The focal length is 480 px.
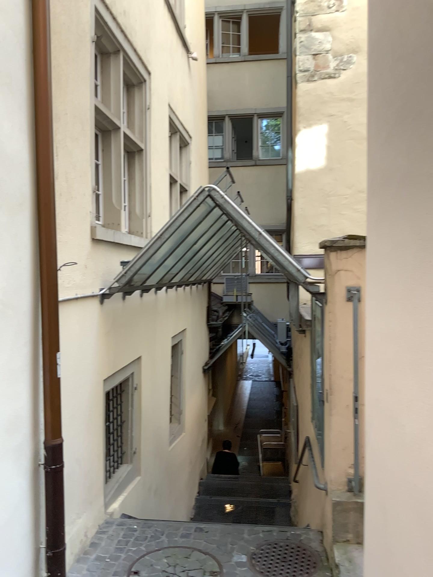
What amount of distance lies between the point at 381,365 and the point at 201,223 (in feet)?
9.42

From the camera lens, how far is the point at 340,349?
133 inches

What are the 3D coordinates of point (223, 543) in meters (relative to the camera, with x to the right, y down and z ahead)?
(0.05, 1.98, 3.70)

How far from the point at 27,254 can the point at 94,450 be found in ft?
6.35

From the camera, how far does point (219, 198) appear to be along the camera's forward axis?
12.7 ft

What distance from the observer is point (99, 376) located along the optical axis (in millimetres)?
3926

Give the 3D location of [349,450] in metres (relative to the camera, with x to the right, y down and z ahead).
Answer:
(0.94, 1.17, 3.42)

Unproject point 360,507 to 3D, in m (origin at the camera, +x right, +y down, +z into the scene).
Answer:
(0.96, 1.47, 3.19)

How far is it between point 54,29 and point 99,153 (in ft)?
3.93

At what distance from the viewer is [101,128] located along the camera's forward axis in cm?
416

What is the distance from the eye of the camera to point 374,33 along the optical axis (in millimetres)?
1843

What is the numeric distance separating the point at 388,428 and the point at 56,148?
8.40 feet

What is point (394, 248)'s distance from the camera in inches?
61.3

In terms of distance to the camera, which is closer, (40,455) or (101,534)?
(40,455)

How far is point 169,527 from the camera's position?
12.8 feet

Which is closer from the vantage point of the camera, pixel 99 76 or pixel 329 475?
pixel 329 475

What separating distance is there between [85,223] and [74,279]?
0.49 metres

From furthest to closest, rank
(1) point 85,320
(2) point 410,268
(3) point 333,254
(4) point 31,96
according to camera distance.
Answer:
(1) point 85,320
(3) point 333,254
(4) point 31,96
(2) point 410,268

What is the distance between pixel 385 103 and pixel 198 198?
7.77ft

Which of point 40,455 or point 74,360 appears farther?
point 74,360

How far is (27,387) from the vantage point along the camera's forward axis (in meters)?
2.61

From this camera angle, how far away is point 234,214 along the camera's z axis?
3.82 m

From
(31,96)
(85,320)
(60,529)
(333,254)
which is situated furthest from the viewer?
(85,320)
